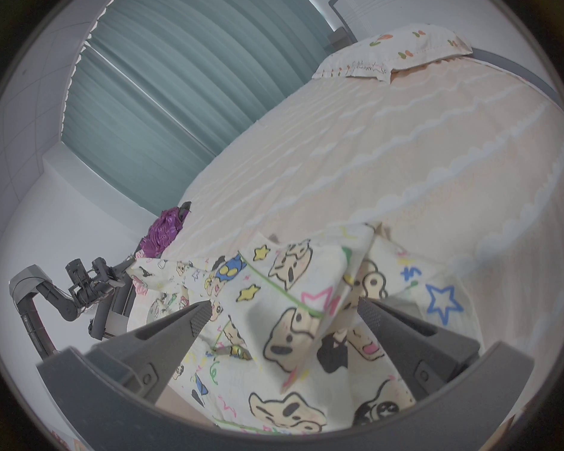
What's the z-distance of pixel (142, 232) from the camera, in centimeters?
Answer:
About 193.9 cm.
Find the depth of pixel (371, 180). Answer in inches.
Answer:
5.9 in or so.
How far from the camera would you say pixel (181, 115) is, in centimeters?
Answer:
Close to 115.7 cm.
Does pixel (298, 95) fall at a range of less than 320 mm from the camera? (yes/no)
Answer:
no
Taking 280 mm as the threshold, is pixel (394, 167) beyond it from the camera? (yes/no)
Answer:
no
